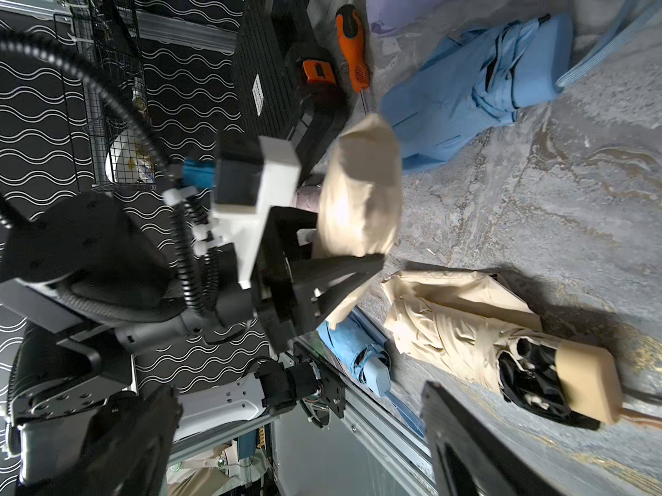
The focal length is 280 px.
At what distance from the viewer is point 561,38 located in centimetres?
21.0

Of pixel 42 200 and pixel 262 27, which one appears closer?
pixel 262 27

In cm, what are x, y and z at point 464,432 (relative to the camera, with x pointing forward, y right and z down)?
(7.3, 3.2, 4.2)

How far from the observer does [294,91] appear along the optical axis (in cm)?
41.2

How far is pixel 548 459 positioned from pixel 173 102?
35.30 inches

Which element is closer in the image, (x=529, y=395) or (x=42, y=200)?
(x=529, y=395)

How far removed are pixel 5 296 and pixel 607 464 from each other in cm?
43.6

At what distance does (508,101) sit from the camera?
0.753ft

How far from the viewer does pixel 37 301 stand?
0.154m

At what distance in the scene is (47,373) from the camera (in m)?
0.190

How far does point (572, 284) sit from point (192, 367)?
0.825 meters

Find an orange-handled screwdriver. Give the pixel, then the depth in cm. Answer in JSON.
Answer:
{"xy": [354, 52], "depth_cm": 38.2}

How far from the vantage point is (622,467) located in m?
0.236

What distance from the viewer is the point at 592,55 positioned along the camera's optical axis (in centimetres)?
21.3

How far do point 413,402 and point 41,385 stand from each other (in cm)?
40.5

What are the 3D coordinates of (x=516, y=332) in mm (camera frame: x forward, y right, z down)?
(249, 151, 65)

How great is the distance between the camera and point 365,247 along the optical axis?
0.212 m

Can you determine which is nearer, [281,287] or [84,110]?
[281,287]
